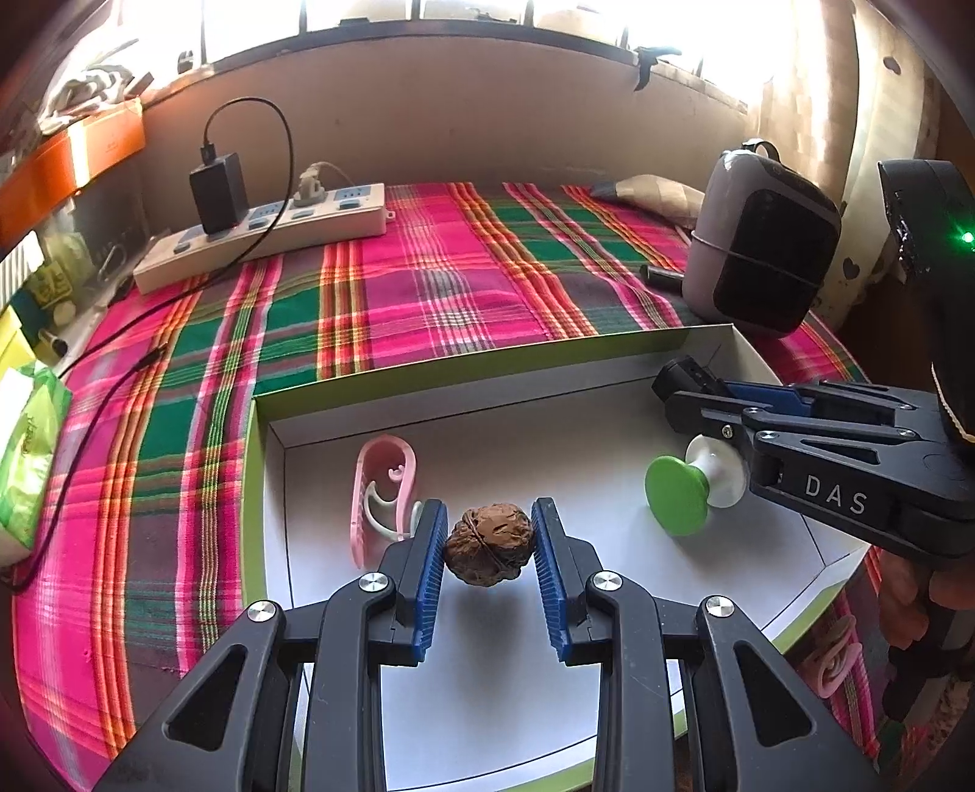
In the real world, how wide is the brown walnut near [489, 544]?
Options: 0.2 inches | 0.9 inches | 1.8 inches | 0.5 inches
0.9 inches
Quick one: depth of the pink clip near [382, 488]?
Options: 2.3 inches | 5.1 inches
5.1 inches
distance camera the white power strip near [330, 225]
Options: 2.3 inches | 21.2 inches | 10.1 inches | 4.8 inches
10.1 inches
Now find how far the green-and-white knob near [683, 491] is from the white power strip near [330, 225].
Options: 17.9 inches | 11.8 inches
11.8 inches
